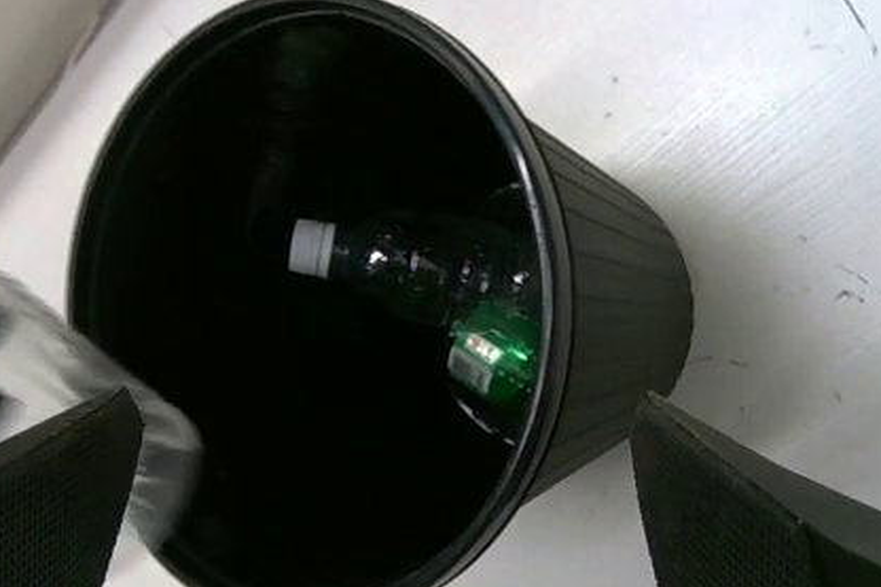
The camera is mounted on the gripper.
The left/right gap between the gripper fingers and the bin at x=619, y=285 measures 8.8 cm right.
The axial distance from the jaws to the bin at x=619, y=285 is 14.5 cm.
